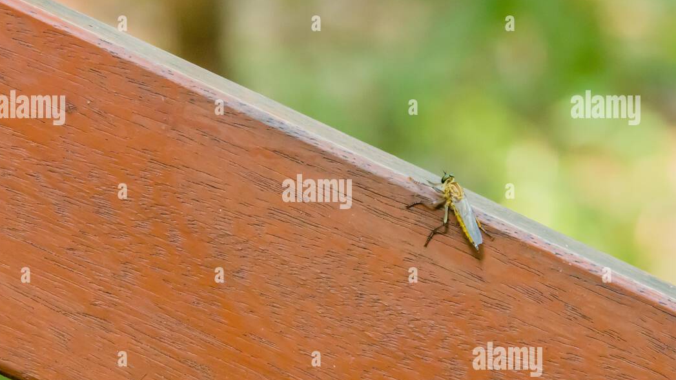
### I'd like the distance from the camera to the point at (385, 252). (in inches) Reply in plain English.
Depth: 10.8 inches.

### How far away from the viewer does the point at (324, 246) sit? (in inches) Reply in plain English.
10.8 inches from the camera.

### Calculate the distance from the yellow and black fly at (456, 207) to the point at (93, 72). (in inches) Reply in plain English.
Straight line: 3.7 inches.

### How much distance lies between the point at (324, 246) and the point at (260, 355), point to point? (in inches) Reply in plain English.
approx 1.2 inches

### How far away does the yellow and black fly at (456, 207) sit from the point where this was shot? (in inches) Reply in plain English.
Approximately 10.8 inches.

